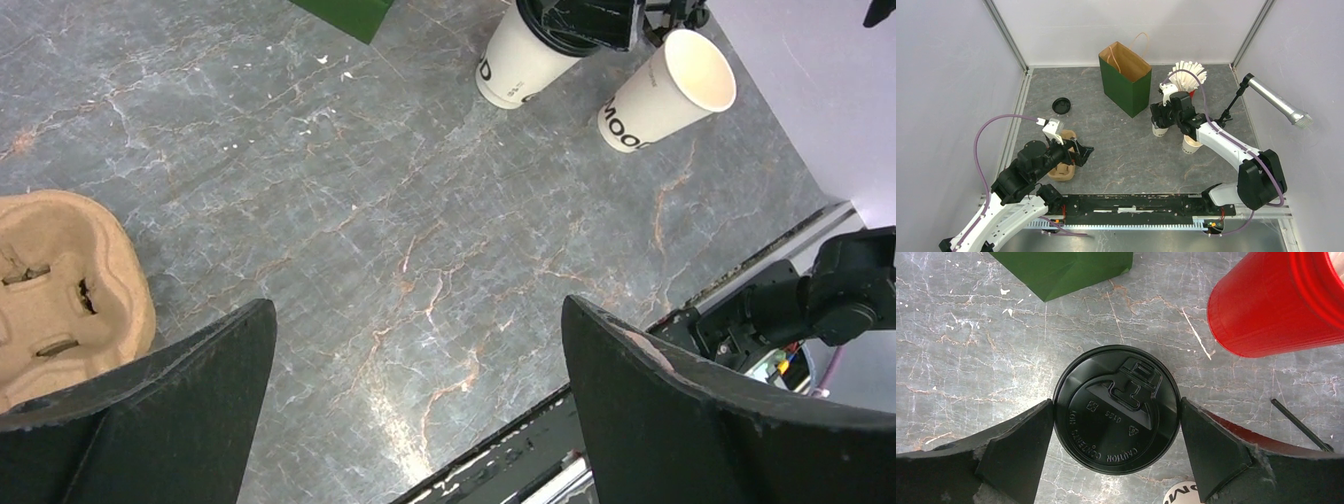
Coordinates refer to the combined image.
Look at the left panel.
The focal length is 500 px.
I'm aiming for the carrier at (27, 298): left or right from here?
It's left for the carrier at (27, 298).
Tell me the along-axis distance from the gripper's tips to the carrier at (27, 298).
0.078 metres more.
